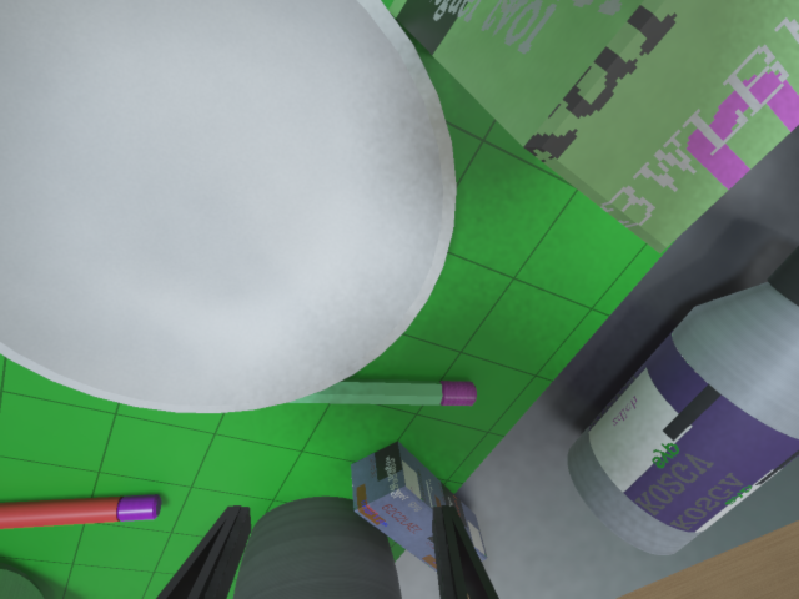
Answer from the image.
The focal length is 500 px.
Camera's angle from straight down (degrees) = 36 degrees
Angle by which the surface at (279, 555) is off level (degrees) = 86 degrees
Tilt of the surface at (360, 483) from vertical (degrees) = 0 degrees
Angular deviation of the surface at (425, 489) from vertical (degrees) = 0 degrees
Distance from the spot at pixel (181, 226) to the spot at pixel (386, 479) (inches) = 4.5 inches
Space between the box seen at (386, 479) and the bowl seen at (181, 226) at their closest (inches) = 2.4 inches
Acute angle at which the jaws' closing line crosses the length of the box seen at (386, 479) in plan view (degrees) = 57 degrees
